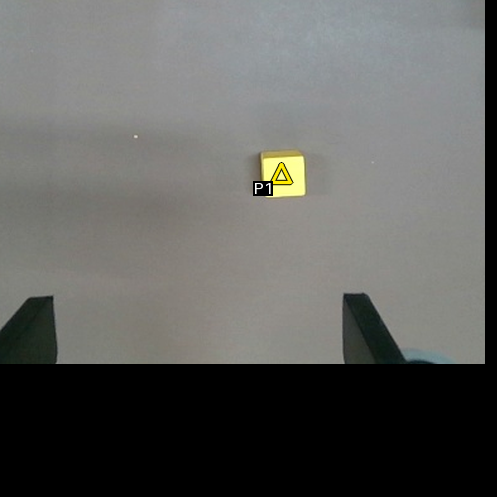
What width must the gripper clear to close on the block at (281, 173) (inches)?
2.2
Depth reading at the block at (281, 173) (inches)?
23.7
